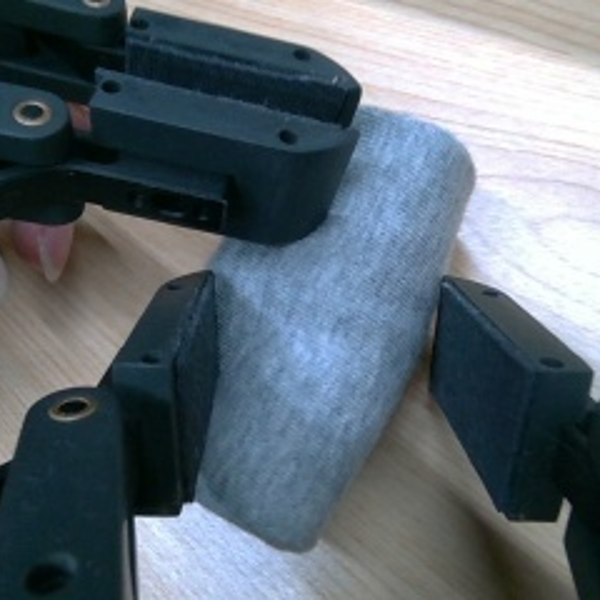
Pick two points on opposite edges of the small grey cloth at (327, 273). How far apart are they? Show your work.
True span ≈ 7.1 cm
Endpoints: (244, 525), (382, 110)
Span in pixels = √((382 - 244)² + (525 - 110)²) = 437 px
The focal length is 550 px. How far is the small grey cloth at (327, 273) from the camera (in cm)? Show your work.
Distance from the camera = focal length · true span / span in pixels = 550 · 7.1 / 437 = 8.9 cm
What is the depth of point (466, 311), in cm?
8.2
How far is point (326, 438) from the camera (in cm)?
8.4
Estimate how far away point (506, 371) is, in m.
0.070
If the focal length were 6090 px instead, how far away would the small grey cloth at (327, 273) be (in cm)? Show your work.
Distance from the camera = focal length · true span / span in pixels = 6090 · 7.1 / 437 = 98.9 cm
